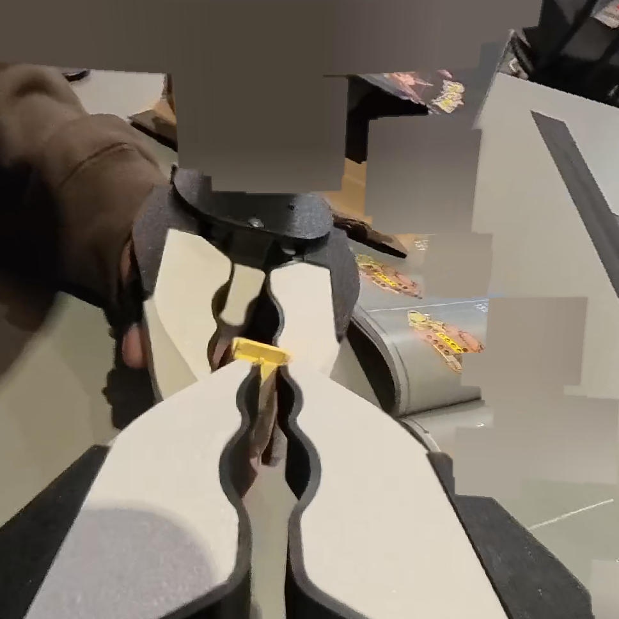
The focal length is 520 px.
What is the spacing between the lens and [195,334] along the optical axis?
0.568ft

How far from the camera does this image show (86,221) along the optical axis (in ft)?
0.994

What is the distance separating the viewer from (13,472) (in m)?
0.237

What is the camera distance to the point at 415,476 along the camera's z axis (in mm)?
89

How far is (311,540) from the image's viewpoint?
0.073 metres

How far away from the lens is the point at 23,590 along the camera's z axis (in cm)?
6.1

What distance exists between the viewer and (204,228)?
223 millimetres

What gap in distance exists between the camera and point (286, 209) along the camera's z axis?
23.9cm
